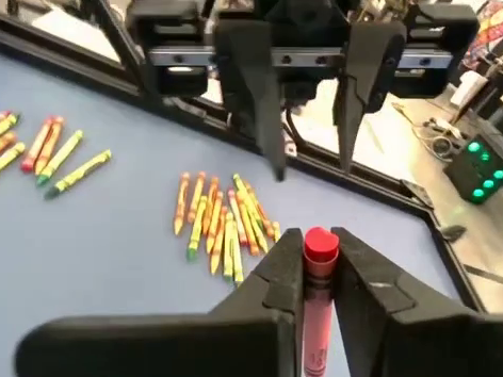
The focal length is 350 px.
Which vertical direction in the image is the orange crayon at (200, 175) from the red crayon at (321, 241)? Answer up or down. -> up
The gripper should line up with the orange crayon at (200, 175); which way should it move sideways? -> left
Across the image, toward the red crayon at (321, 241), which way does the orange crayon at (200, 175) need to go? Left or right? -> right
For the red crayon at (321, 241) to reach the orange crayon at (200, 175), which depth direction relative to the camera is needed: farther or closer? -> farther
